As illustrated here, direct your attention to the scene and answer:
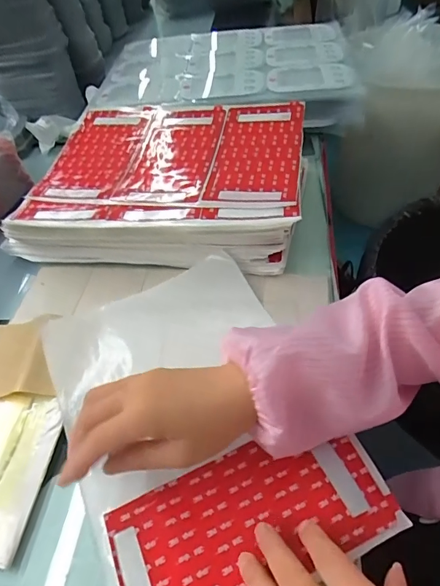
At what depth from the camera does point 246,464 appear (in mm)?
329

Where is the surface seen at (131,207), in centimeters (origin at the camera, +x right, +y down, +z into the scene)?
(-9.6, -9.3, 46.2)

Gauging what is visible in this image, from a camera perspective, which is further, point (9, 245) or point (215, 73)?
point (215, 73)

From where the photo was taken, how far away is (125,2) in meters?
1.112

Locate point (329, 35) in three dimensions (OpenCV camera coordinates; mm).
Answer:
(202, -475, 798)

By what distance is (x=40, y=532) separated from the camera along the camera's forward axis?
12.49 inches

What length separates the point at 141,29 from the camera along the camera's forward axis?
1.189 meters

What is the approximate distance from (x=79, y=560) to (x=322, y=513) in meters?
0.180

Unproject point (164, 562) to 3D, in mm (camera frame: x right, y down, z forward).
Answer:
(-39, 190, 290)

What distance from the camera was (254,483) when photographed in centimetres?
32.0

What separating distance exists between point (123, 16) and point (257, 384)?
1.161 metres

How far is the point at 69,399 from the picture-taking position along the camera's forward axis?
0.383 meters

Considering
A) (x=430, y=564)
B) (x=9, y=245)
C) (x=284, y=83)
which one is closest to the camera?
(x=430, y=564)

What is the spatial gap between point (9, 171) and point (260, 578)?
1.881 feet

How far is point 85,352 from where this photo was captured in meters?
0.417

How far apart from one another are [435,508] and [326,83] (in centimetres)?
59.1

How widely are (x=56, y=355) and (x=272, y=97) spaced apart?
475mm

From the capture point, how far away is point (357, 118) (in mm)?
665

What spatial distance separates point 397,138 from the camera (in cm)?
131.9

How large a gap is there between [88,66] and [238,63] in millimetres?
337

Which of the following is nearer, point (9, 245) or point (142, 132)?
point (9, 245)

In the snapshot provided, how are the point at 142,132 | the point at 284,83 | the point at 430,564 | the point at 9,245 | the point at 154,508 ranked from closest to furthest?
1. the point at 154,508
2. the point at 430,564
3. the point at 9,245
4. the point at 142,132
5. the point at 284,83

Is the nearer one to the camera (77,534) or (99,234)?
(77,534)
